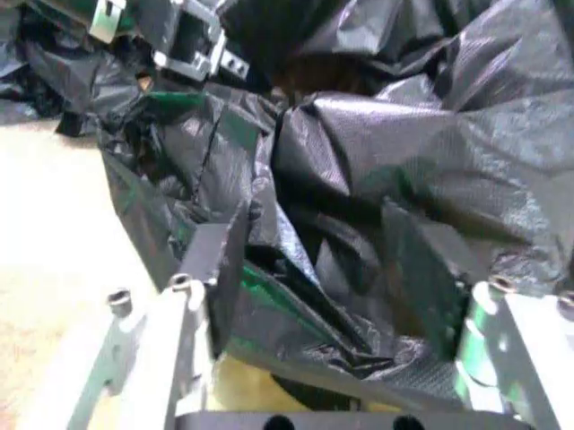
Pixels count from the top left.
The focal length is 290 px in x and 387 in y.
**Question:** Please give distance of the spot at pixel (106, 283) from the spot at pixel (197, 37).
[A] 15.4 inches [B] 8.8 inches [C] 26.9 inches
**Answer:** A

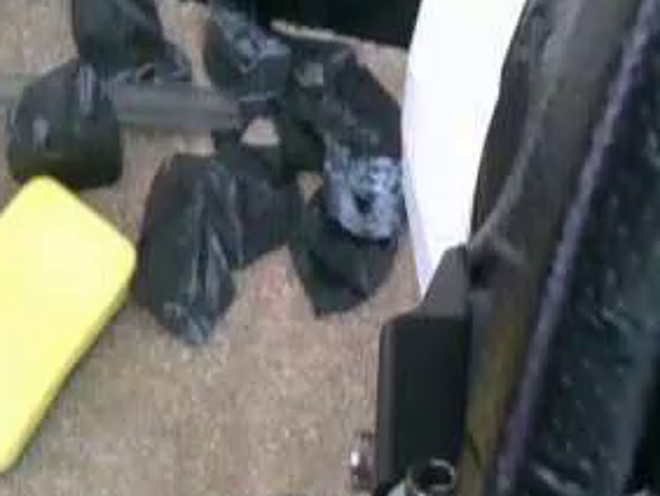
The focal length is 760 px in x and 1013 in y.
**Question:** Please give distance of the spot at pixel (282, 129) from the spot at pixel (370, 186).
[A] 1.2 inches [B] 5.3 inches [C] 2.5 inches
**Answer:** C

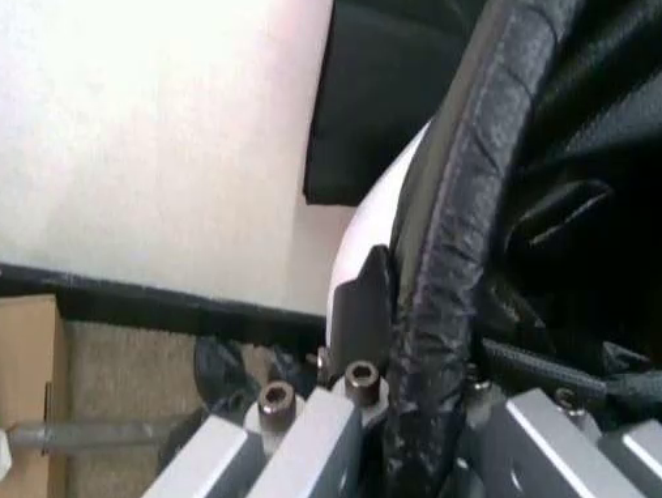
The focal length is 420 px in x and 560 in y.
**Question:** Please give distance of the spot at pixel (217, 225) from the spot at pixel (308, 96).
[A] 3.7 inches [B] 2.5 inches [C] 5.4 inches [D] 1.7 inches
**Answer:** C

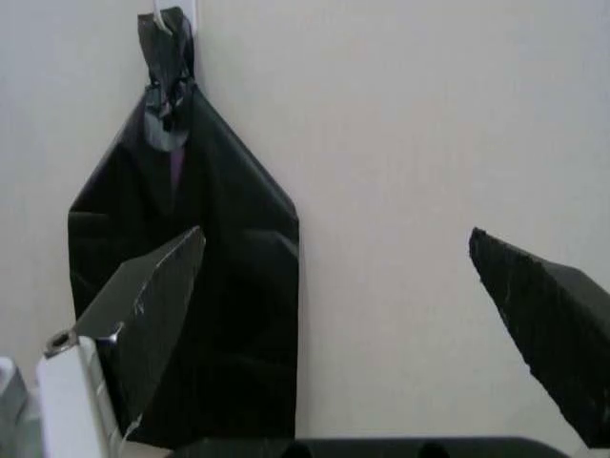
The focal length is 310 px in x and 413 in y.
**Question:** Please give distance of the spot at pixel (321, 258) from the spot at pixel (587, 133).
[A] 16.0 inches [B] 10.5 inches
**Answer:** B

